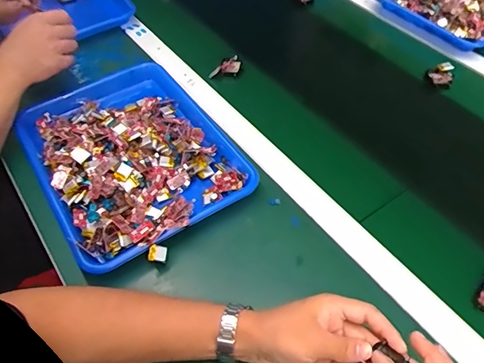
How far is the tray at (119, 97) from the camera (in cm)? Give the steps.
Opposite edges: (73, 257), (254, 166)
Physical size ≈ 29.4 cm
Size in pixels = √((254 - 73)² + (257 - 166)²) = 203 px
Focal length ≈ 420 px
Distance from the camera = focal length · physical size / size in pixels = 420 · 29.4 / 203 = 60.8 cm
